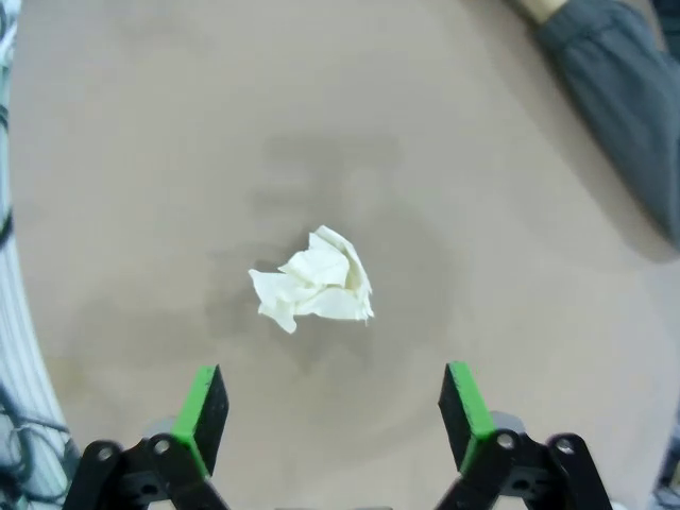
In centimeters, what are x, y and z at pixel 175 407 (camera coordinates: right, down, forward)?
(-11.7, 10.1, 24.5)

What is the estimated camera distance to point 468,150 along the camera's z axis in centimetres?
23.3

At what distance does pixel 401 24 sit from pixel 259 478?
33.7 cm

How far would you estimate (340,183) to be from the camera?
23.1 cm

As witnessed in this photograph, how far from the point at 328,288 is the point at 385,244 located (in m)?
0.055

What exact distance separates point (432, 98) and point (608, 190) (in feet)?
0.509

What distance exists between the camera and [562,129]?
0.234 metres

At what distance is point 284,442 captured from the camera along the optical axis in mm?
253

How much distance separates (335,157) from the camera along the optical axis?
22.9 cm

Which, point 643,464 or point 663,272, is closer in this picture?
point 663,272

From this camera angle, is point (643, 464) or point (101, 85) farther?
point (643, 464)

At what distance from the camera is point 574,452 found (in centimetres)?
7.8

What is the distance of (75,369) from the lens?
9.30 inches

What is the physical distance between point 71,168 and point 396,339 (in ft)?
0.831

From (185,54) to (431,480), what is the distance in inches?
14.05

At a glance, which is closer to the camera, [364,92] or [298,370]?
[364,92]

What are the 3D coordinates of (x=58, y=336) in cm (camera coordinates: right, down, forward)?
(-21.2, 5.3, 23.2)

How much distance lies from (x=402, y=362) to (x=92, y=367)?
22.4 centimetres

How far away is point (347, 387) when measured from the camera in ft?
0.818

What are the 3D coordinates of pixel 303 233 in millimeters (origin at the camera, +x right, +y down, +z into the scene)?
(-23, -20, 234)

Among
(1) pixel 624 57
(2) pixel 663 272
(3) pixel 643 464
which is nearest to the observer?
(1) pixel 624 57

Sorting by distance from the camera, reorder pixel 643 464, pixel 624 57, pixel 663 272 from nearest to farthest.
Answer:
pixel 624 57
pixel 663 272
pixel 643 464

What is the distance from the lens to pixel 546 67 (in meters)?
0.228
